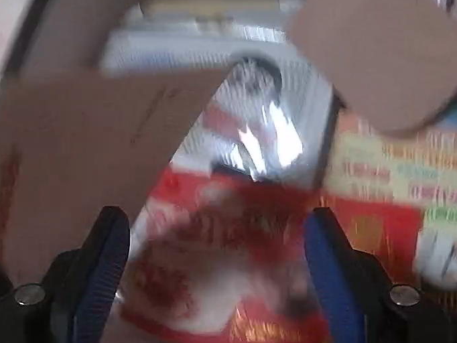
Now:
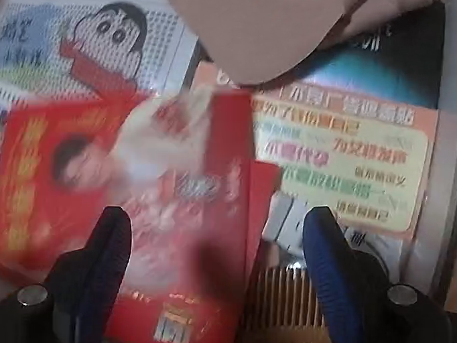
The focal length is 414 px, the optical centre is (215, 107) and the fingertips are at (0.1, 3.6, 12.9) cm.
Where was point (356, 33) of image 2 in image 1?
out of view
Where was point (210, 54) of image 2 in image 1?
[347, 103]
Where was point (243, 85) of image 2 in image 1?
[384, 132]
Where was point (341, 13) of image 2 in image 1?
out of view
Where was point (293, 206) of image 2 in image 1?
[437, 242]
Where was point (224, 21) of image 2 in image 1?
[362, 72]
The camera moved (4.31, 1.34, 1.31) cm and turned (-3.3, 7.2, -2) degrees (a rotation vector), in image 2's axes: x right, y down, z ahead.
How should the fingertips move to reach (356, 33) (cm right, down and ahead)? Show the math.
In image 1: out of view, so can't triangulate
Depth by eye ~ 16.3 cm
Right of the camera ~ 5.8 cm
Down from the camera ~ -3.1 cm
Offset = (right, down, depth) - fingertips = (5.8, -3.1, 16.3) - (0.1, 3.6, 12.9) = (5.7, -6.7, 3.4) cm
Is that point where the fingertips would close? no
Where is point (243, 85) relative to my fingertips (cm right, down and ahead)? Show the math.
In image 1: (384, 132)
Lens distortion: too large to triangulate
Depth by eye ~ 17.8 cm
Right of the camera = (x - centre x) * depth / focal length = (243 - 215) * 17.8 / 414 = 1.2 cm
Down from the camera = (y - centre y) * depth / focal length = (85 - 107) * 17.8 / 414 = -0.9 cm
Offset = (right, down, depth) - fingertips = (1.2, -0.9, 17.8) - (0.1, 3.6, 12.9) = (1.1, -4.5, 4.9) cm
Is that point where the fingertips would close? no
